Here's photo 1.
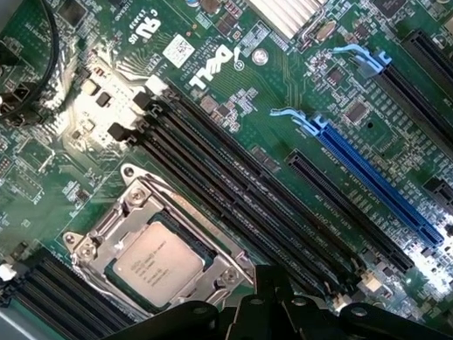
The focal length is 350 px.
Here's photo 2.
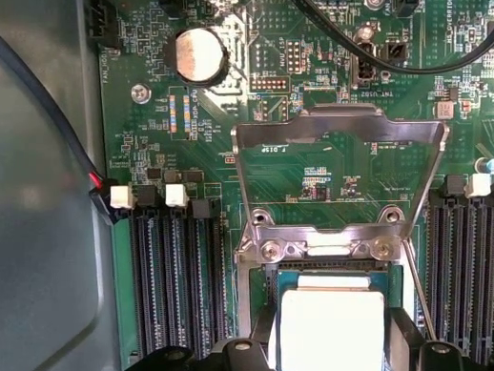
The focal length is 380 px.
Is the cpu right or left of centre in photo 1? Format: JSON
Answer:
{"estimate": "left"}
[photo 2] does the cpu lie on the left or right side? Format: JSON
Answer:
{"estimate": "right"}
